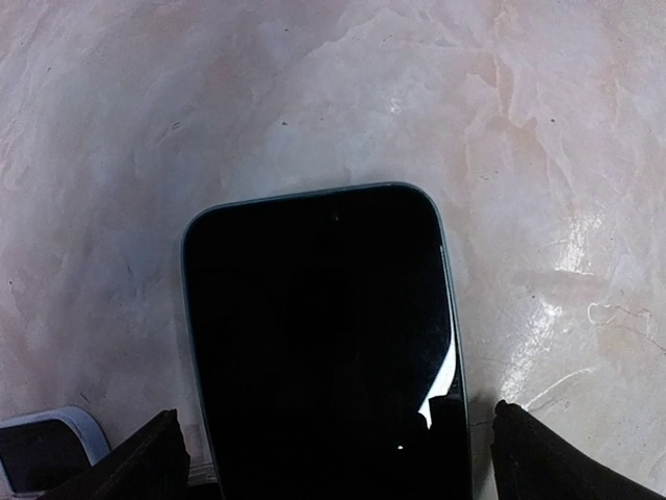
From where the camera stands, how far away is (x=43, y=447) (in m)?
0.097

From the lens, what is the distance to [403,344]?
95 mm

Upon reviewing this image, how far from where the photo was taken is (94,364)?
0.112 metres

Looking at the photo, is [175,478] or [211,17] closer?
[175,478]

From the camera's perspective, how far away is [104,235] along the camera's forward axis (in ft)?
0.382

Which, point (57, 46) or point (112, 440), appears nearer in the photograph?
point (112, 440)

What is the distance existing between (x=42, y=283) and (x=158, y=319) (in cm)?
6.4

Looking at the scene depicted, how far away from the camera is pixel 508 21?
11.1cm

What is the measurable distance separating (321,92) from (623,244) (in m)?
0.115

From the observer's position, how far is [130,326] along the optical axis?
0.366 ft

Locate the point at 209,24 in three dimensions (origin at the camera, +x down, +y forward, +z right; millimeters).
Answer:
(-91, 123, -50)

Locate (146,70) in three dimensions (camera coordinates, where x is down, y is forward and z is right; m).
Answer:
(-0.073, 0.123, -0.076)

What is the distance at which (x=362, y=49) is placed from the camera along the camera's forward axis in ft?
0.375

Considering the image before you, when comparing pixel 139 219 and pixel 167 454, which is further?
pixel 139 219

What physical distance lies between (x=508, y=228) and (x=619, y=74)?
89mm

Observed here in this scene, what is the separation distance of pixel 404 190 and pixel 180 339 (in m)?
0.083

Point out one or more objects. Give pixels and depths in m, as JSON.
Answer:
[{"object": "phone", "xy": [324, 333], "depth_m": 0.096}, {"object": "worktop", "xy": [313, 104], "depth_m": 0.114}]

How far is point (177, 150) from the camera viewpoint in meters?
0.117
